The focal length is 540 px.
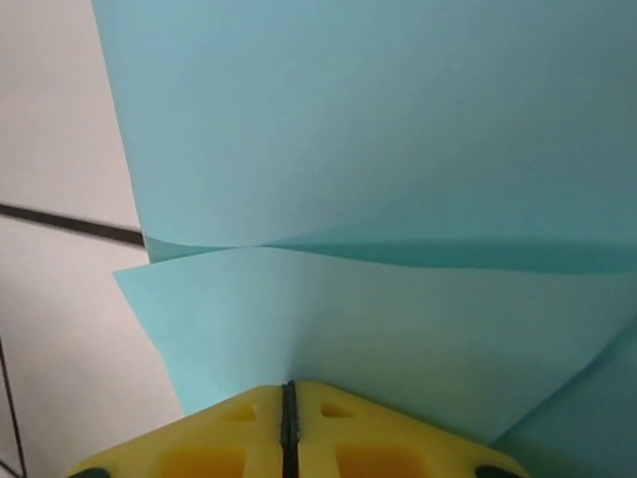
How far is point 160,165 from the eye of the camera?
10.1cm

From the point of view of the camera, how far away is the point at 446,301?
2.96 inches

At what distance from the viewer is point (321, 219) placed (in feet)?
0.27

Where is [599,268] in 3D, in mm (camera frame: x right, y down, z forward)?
(32, 3, 63)

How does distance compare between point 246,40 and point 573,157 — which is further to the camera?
point 246,40

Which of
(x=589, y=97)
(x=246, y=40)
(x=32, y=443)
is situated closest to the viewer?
(x=589, y=97)

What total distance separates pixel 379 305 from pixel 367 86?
3.2cm

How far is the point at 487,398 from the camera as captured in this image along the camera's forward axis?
0.08 m

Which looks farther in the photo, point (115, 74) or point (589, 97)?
point (115, 74)

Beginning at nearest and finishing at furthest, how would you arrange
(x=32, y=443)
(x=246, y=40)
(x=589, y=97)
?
(x=589, y=97)
(x=246, y=40)
(x=32, y=443)

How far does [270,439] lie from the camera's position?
0.233ft

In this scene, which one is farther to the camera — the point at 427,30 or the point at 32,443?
the point at 32,443

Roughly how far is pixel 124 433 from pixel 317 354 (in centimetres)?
7.3

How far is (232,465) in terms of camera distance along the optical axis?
0.07 m

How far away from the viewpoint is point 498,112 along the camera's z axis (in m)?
0.07

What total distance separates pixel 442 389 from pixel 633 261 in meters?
0.03

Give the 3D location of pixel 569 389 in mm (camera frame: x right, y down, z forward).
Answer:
(31, 19, 71)

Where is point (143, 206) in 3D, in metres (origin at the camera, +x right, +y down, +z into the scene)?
(-0.036, -0.007, 0.107)

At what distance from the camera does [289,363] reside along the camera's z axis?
9.5 cm

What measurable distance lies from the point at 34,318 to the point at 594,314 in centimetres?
14.1

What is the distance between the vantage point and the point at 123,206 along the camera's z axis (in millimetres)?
111

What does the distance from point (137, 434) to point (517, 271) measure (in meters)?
0.10
